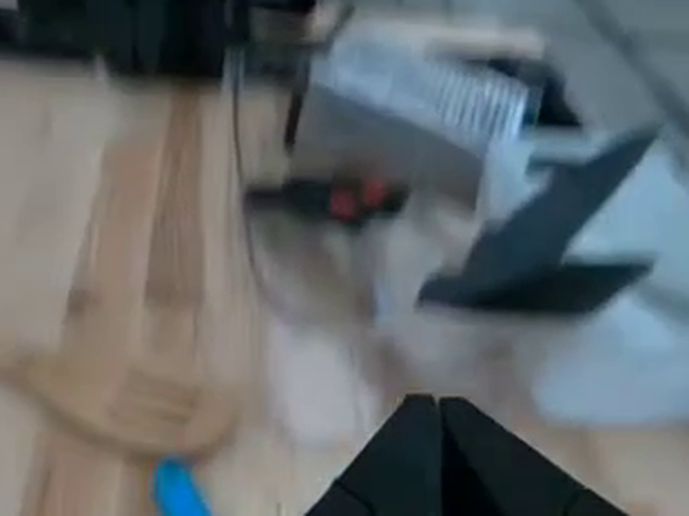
How far does the camera sit from the spot at pixel (284, 461)?
(a) 13.2 cm
(b) 37.4 cm
(c) 18.6 cm
(d) 26.4 cm
-> b
For my depth test, please say which of the spot at pixel (178, 273) and the spot at pixel (457, 122) is the farther object.
(a) the spot at pixel (178, 273)
(b) the spot at pixel (457, 122)
-> b
Find the depth of the spot at pixel (603, 49).
(a) 893.1 cm
(b) 188.8 cm
(c) 316.9 cm
(d) 532.0 cm
-> c
